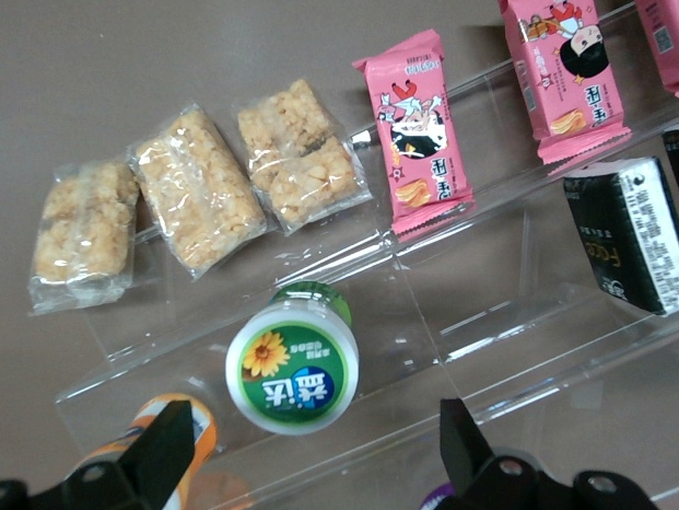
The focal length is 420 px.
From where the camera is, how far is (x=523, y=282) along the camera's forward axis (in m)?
0.335

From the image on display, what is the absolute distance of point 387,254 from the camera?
0.330 meters

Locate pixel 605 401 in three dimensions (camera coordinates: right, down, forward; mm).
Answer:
(220, 121, 340)

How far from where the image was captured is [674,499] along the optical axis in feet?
1.138

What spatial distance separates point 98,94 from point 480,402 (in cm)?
39.1

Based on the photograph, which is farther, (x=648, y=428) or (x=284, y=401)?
(x=648, y=428)

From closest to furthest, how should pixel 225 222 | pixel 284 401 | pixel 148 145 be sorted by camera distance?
1. pixel 284 401
2. pixel 225 222
3. pixel 148 145

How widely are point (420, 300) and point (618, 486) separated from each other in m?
0.251

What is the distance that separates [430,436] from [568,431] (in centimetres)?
11.5

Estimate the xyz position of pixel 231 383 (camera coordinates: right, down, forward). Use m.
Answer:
(-0.045, 0.053, 0.174)

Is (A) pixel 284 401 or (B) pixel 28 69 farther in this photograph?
(B) pixel 28 69

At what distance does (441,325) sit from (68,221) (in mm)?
288

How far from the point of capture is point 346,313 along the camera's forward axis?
232mm

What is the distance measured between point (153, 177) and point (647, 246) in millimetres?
309

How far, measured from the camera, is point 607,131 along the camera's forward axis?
273mm

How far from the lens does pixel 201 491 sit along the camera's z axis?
0.267m

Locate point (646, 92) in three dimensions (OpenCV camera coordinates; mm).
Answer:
(235, -124, 316)

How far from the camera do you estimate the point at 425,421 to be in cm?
34.2

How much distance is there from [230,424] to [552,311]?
0.265 meters

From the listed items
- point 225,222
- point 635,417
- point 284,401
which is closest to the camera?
point 284,401

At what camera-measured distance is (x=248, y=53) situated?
32.6cm

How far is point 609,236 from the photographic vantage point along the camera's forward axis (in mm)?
208
